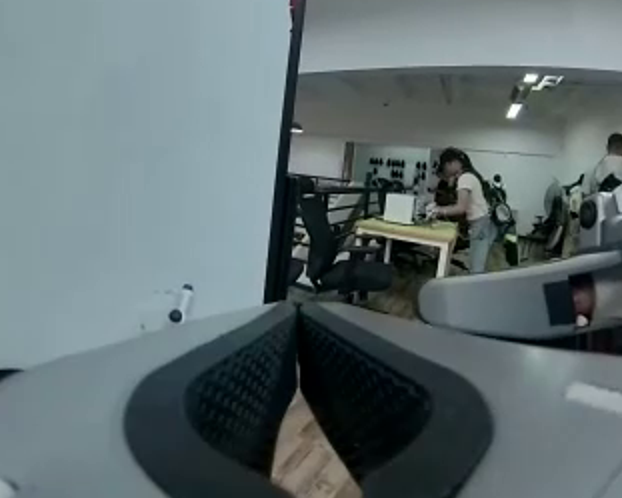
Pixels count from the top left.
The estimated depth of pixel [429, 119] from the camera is 397.6cm.
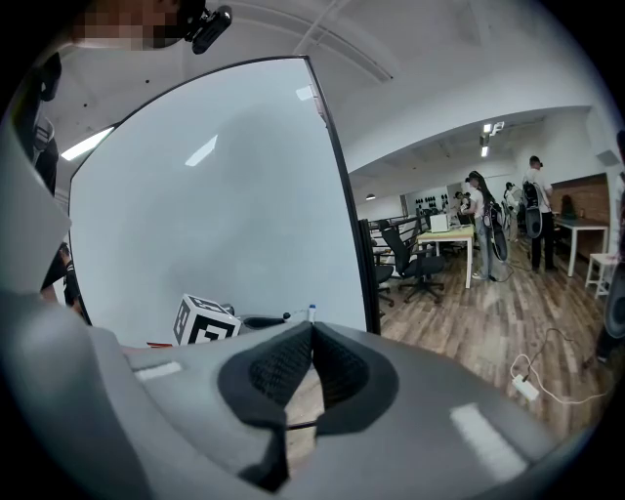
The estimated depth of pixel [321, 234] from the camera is 32.4cm.
